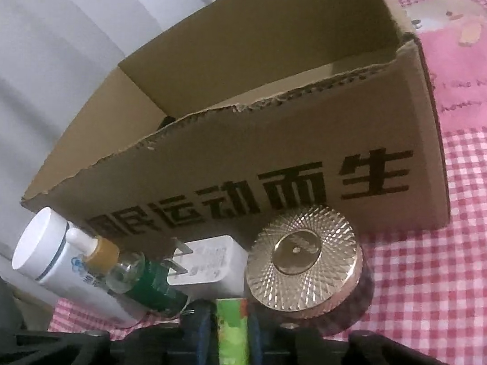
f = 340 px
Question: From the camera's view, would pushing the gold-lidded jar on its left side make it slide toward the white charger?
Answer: No.

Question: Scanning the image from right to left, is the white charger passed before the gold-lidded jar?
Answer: No.

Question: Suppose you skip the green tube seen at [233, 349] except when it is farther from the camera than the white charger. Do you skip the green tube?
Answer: Yes.

